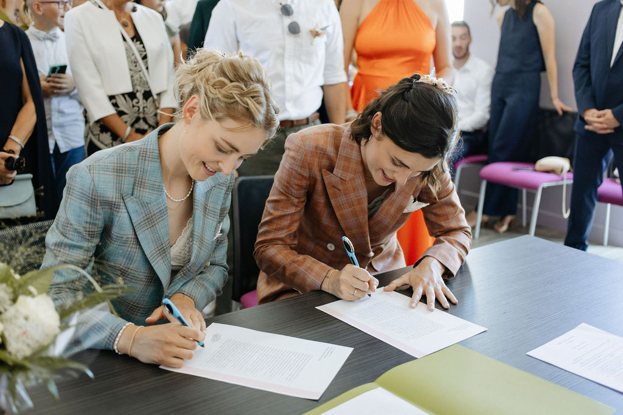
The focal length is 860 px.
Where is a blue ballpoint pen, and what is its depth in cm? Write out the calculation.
Location: (351, 252)
Opposite edges: (344, 236), (368, 296)
Size in pixels = sqrt((368 - 344)**2 + (296 - 236)**2) = 65 px
True size ~ 11.7 cm
Depth = focal length * true size / size in pixels = 860 * 11.7 / 65 = 154.8 cm
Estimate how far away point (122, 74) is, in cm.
220.8
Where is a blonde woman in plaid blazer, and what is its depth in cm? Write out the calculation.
Location: (163, 211)
Opposite edges: (99, 346), (236, 57)
Size in pixels = sqrt((236 - 99)**2 + (346 - 57)**2) = 320 px
True size ~ 52.7 cm
Depth = focal length * true size / size in pixels = 860 * 52.7 / 320 = 141.6 cm
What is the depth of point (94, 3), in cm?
219.1
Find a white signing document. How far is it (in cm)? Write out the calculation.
Location: (266, 360)
Opposite edges: (162, 366), (339, 367)
Size in pixels = sqrt((339 - 162)**2 + (367 - 366)**2) = 177 px
True size ~ 25.6 cm
Depth = focal length * true size / size in pixels = 860 * 25.6 / 177 = 124.4 cm
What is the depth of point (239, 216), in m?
1.72
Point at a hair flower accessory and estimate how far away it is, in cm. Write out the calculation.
Location: (435, 82)
Opposite edges: (413, 77), (455, 92)
Size in pixels = sqrt((455 - 413)**2 + (92 - 77)**2) = 45 px
True size ~ 8.2 cm
Depth = focal length * true size / size in pixels = 860 * 8.2 / 45 = 156.7 cm
